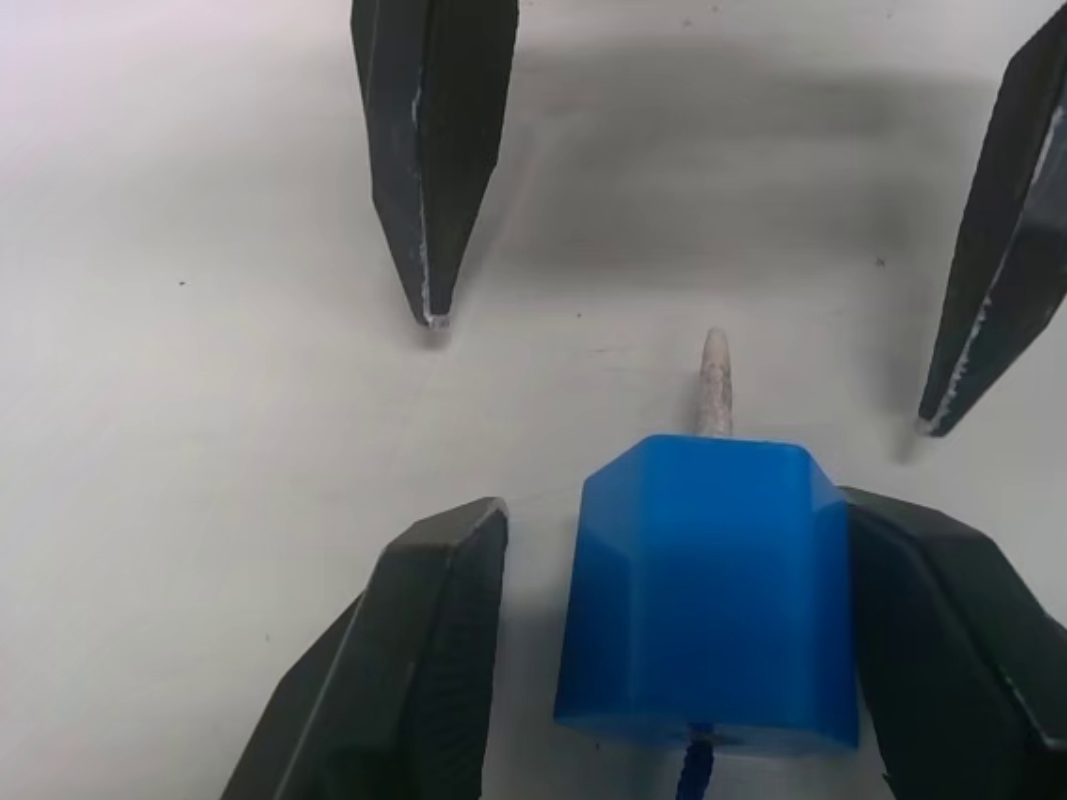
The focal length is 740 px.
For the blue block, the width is 32 mm.
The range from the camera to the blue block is 75 mm.
